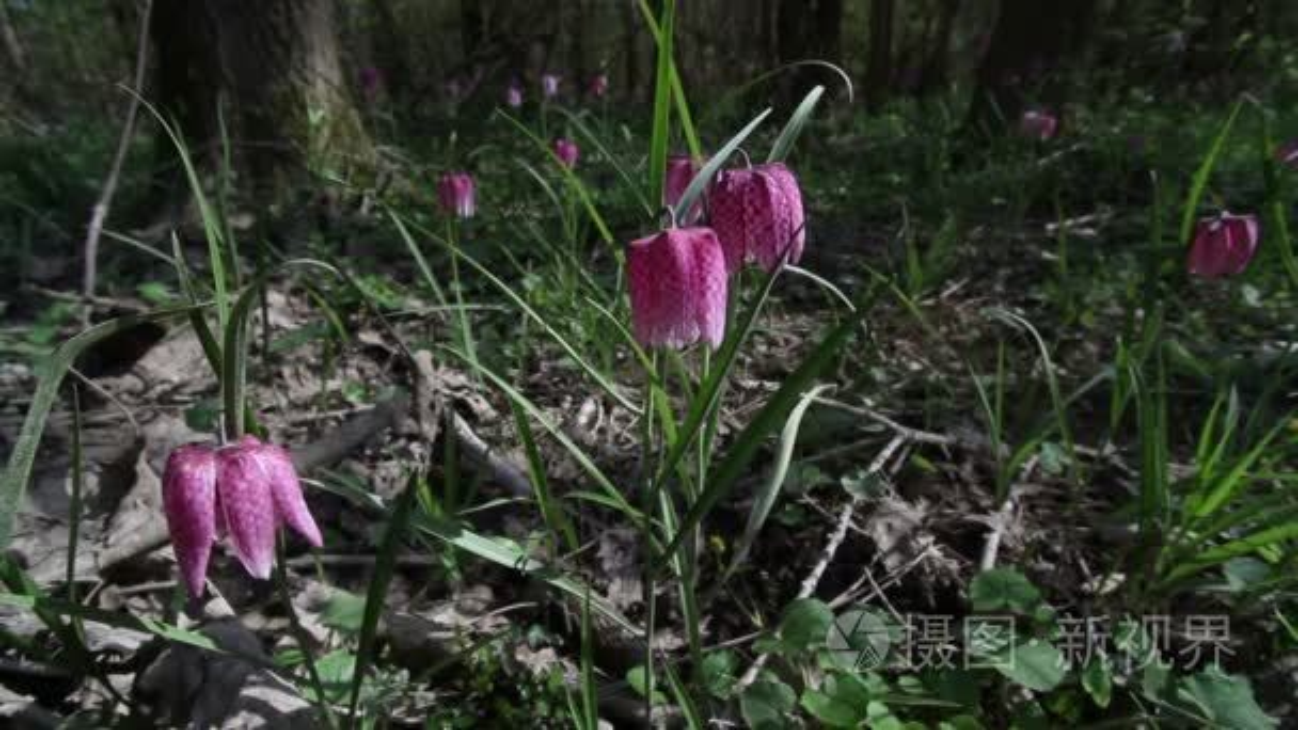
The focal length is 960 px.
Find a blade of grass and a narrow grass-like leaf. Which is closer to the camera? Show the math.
Blade of grass: at (761, 432), depth ≈ 27.8 cm
Narrow grass-like leaf: at (481, 547), depth ≈ 31.3 cm
Comparison: 27.8 < 31.3
Closer to the camera: blade of grass
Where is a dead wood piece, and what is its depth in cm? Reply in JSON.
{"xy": [466, 432], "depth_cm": 50.7}
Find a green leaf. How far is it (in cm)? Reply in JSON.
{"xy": [381, 585], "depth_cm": 28.1}
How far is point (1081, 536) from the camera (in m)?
0.469
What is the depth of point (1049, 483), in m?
0.514
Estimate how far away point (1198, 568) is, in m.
0.396
